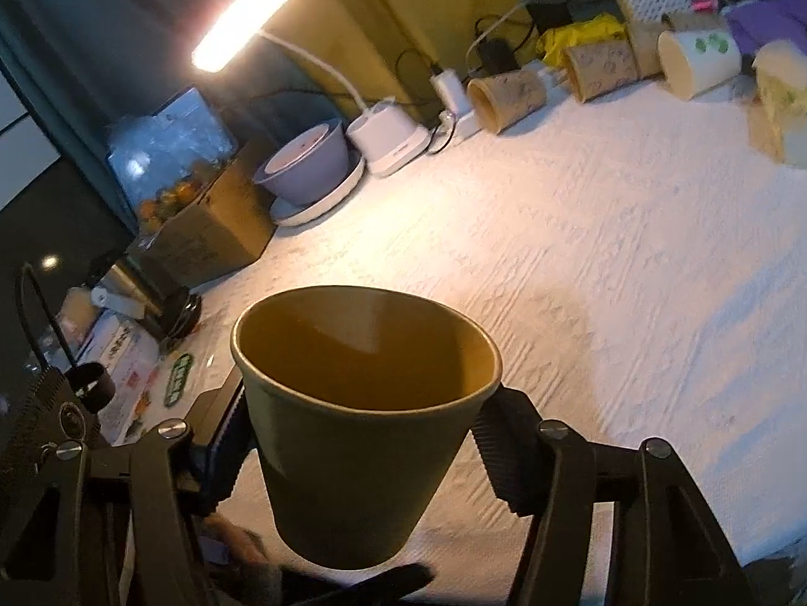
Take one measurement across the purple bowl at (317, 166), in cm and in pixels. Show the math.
Real span ≈ 13.3 cm
Edge pixels: (276, 195), (344, 138)
Span in pixels = √((344 − 276)² + (195 − 138)²) = 89 px
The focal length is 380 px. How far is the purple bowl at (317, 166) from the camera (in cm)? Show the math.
Distance from the camera = focal length × real span ÷ span in pixels = 380 × 13.3 ÷ 89 = 56.8 cm
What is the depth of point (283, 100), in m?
0.597
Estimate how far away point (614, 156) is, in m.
0.286
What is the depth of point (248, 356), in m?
0.092
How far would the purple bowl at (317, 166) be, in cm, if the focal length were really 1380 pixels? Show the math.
Distance from the camera = focal length × real span ÷ span in pixels = 1380 × 13.3 ÷ 89 = 206.2 cm
